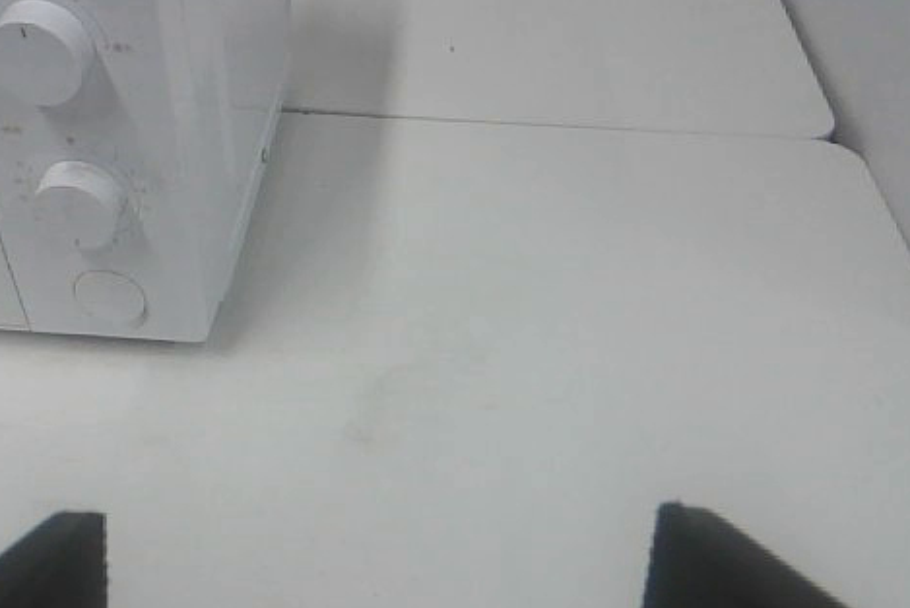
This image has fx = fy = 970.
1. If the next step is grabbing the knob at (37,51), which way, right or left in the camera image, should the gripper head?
left
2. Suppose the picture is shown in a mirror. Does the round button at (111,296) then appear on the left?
no
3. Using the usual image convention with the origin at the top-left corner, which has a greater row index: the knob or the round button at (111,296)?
the round button
